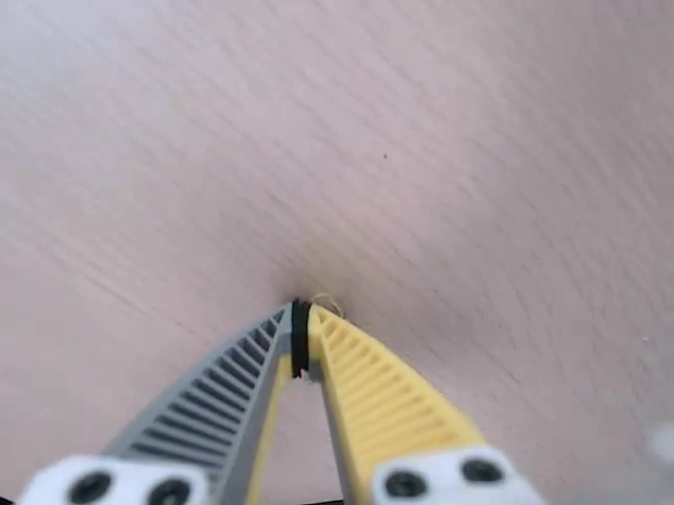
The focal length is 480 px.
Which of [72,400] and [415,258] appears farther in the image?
[72,400]

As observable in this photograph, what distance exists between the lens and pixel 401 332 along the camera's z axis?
12.6 cm

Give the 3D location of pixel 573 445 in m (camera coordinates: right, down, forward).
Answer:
(0.081, 0.065, 0.156)

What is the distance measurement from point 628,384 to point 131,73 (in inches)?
6.00

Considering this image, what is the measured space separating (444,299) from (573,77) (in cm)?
5.6

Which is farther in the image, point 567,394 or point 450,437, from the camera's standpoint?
point 567,394

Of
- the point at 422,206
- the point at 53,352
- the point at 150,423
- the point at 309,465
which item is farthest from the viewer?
the point at 309,465

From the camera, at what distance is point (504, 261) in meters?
0.114

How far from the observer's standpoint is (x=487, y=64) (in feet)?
0.293

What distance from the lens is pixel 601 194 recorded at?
105 millimetres

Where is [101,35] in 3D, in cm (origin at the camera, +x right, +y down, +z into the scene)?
(-3.9, -3.7, 8.4)

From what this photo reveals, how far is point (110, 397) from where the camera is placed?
0.448ft

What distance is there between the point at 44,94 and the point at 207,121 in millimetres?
30

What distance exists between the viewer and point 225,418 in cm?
8.6

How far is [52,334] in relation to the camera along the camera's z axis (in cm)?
12.3

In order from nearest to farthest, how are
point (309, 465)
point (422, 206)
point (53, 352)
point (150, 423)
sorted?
point (150, 423)
point (422, 206)
point (53, 352)
point (309, 465)

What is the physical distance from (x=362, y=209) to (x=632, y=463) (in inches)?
5.51

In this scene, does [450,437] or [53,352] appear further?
[53,352]

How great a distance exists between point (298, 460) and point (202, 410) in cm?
8.2

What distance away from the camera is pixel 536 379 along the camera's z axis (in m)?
0.138

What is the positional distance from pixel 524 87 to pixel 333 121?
0.122 ft

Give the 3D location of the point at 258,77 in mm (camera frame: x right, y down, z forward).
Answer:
(-12, -32, 89)

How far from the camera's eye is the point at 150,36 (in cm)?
8.5
